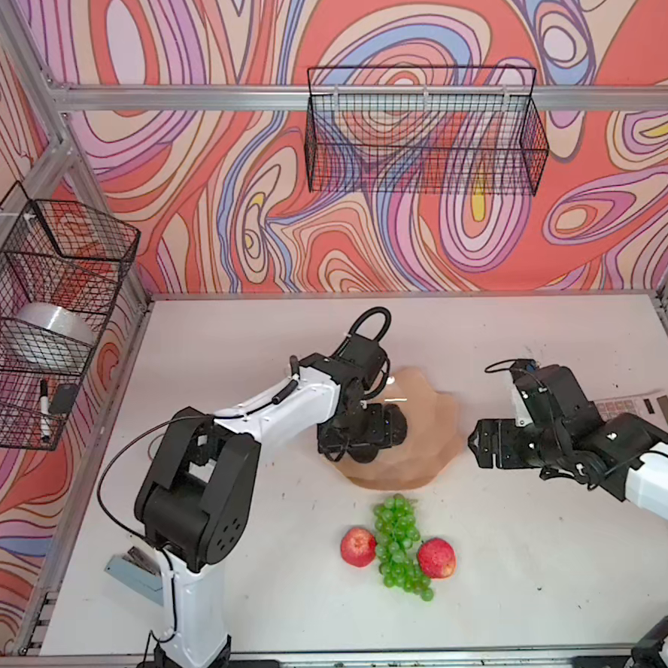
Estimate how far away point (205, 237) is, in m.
1.154
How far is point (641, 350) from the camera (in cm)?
114.7
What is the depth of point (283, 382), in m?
0.642
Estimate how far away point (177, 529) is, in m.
0.508
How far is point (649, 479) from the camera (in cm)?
53.6
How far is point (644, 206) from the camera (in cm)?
111.6
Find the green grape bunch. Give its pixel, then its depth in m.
(396, 529), 0.845 m
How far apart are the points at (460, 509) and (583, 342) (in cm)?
47.4
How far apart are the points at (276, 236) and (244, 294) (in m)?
0.185
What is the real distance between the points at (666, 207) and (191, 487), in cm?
105.2
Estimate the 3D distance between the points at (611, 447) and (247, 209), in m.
0.833
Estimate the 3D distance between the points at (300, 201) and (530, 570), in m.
0.788
